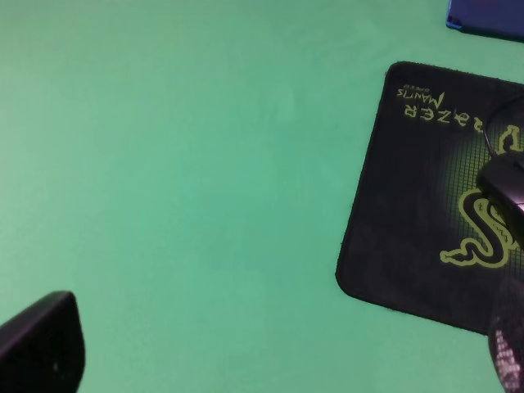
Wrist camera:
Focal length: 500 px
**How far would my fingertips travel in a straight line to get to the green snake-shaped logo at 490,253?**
Estimated at 30.2 cm.

